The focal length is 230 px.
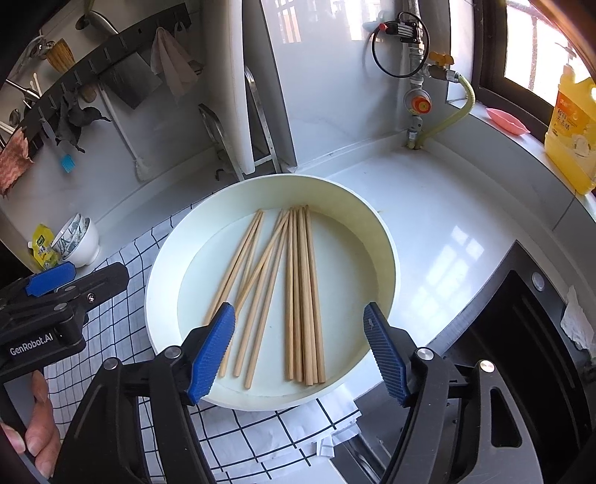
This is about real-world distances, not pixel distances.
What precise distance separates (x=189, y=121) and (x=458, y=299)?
2.075ft

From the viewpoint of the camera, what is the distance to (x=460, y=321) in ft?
0.758

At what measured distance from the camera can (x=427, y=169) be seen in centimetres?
39.6

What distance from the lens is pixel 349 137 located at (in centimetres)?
38.9

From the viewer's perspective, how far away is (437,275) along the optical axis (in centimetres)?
27.2

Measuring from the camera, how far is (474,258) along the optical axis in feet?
0.897

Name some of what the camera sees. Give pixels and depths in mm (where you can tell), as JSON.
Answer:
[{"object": "black hob", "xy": [522, 354]}, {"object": "white checked cloth", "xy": [123, 324], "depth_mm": 300}, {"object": "round cream tray", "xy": [387, 261], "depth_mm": 227}]

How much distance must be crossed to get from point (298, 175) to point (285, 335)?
20.6 cm

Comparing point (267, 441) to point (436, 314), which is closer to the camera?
point (267, 441)

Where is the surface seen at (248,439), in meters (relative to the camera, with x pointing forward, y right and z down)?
(0.189, -0.056, 0.207)

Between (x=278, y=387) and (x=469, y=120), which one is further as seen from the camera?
(x=469, y=120)

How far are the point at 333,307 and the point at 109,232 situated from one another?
0.609 meters

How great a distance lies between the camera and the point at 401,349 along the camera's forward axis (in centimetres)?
7.6

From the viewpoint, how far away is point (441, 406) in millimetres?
46

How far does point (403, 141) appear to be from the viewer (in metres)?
0.443

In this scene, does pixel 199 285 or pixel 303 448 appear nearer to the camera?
pixel 303 448

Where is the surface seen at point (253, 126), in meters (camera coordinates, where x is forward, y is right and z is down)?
(0.352, -0.079, -0.223)

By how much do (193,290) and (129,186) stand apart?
408 millimetres
